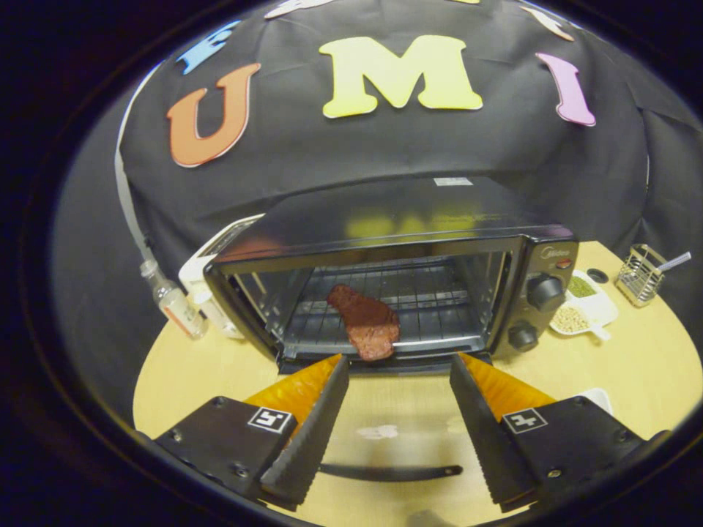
Query: Compute the depth of the spot at pixel (378,346) in camera coordinates.
Result: 22.5 centimetres
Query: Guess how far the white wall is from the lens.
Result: I don't see the white wall anywhere in the frame.
Query: Please report the distance between the lens and the meat.
Result: 25.3 centimetres
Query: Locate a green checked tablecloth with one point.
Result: This image doesn't seem to have a green checked tablecloth in it.
Query: Say which is nearer to the lens: the spot at pixel (424,201) or the spot at pixel (454,315).
Result: The spot at pixel (424,201)
